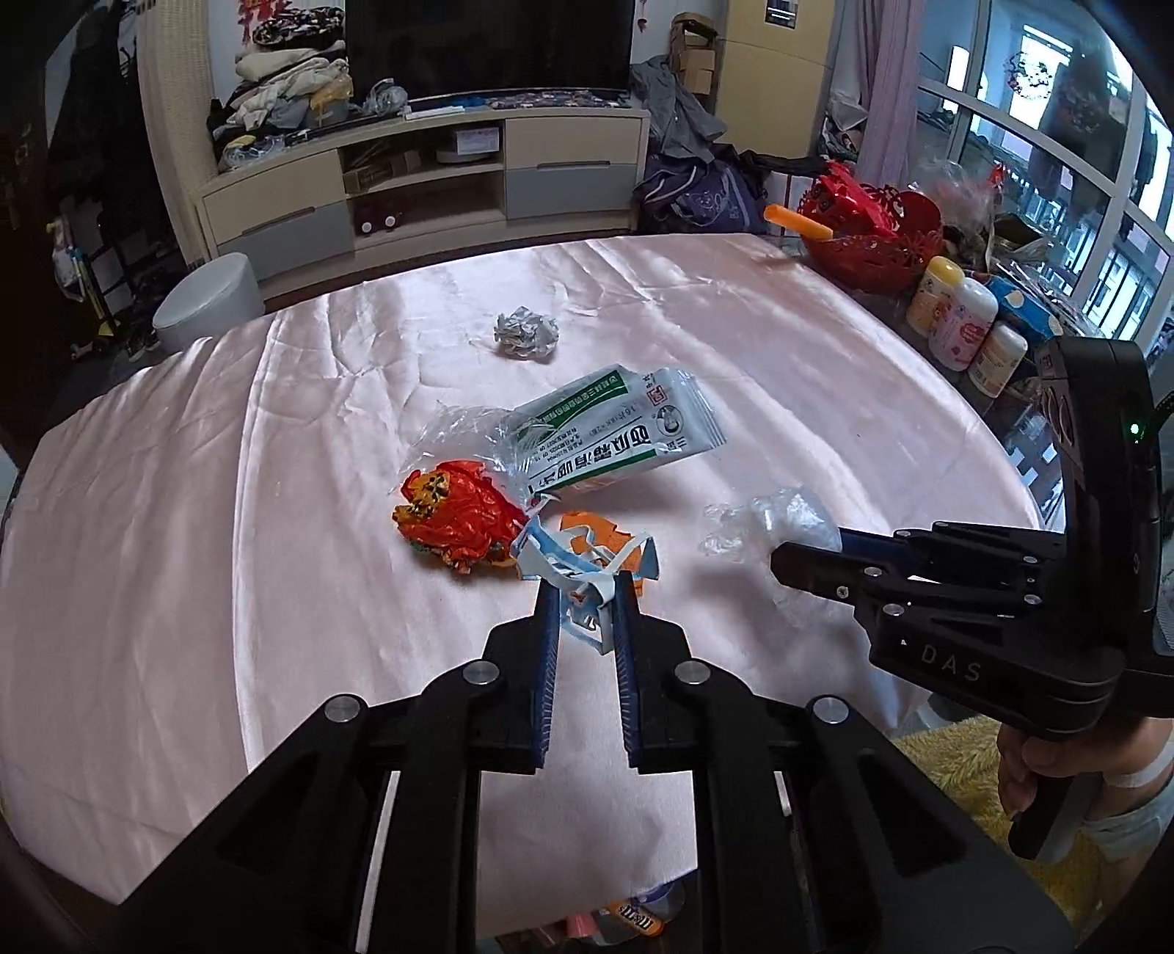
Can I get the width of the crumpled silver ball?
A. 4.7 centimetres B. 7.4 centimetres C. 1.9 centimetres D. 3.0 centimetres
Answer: A. 4.7 centimetres
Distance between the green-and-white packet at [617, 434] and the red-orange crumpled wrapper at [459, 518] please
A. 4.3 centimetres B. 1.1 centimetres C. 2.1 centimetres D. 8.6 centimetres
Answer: D. 8.6 centimetres
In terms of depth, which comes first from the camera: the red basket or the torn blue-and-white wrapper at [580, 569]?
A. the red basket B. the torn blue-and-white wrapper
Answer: B. the torn blue-and-white wrapper
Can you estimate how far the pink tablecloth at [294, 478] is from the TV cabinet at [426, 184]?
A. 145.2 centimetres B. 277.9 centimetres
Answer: A. 145.2 centimetres
